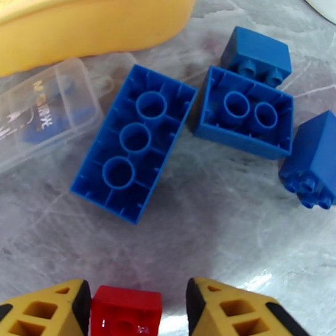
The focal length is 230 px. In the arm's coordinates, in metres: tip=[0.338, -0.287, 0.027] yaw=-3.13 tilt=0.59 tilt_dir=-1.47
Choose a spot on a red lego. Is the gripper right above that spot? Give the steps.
Red lego: at (126, 312)
Where the gripper would land: (146, 272)
Error right in the image ≈ -0.007 m
Error up in the image ≈ -0.010 m
Image right, in the arm's axes = (cos(yaw), sin(yaw)) = (cos(-3.13), sin(-3.13)) = (-1.000, -0.012)
Image up, in the arm's axes = (-sin(yaw), cos(yaw)) = (0.012, -1.000)
Move = error right × image right + error up × image up = -0.007 × (-1.000, -0.012) + (-0.010) × (0.012, -1.000) = (0.007, 0.010) m
Goal = tip + move = (0.338, -0.287) + (0.007, 0.010) = (0.345, -0.277) m
Length of the move = √(0.007² + 0.010²) = 0.012 m
Lined up (within 0.02 m)? 0.012 < 0.02, so yes
